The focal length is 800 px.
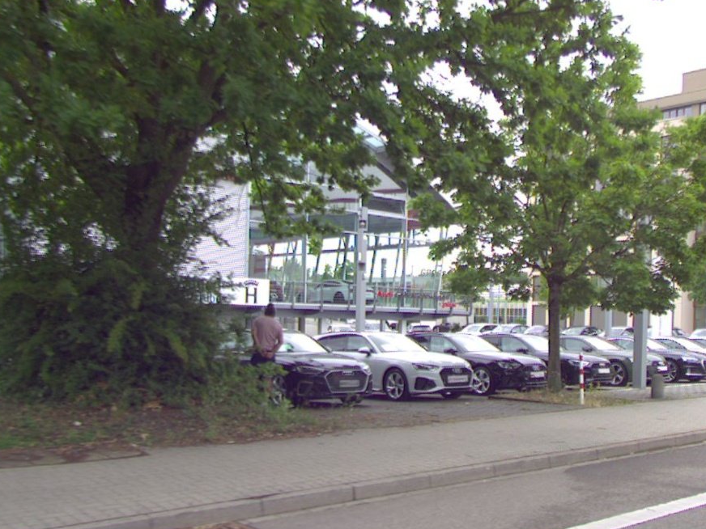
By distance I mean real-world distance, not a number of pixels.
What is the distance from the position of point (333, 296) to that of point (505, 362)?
16.9m

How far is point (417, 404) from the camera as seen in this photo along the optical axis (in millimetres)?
14324

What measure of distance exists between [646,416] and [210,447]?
25.3 ft

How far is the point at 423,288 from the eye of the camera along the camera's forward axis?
123ft

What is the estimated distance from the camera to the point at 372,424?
35.2 feet

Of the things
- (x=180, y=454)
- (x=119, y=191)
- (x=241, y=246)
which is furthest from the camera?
(x=241, y=246)

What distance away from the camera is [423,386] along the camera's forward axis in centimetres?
1537

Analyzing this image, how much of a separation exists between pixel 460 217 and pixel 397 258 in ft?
81.2

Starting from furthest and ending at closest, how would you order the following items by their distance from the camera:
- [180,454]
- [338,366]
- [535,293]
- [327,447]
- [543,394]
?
[535,293], [543,394], [338,366], [327,447], [180,454]

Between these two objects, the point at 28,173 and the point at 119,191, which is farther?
the point at 28,173

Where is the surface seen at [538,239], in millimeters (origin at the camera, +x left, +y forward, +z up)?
(-3754, 16312, 475)

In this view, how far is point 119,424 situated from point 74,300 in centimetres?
151

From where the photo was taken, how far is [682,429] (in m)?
11.4

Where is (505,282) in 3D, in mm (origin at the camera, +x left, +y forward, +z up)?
(-3398, 17923, -407)

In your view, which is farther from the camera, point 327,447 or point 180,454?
point 327,447

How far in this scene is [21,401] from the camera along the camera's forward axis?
970cm

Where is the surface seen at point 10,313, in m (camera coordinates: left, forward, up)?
(4.45, 10.42, -0.62)

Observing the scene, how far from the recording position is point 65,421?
8.91 m

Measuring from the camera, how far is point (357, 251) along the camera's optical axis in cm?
2875

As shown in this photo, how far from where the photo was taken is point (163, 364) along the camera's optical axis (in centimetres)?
996

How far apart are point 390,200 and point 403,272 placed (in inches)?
134

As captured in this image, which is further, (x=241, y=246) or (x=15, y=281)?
(x=241, y=246)

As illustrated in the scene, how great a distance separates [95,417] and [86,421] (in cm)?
12
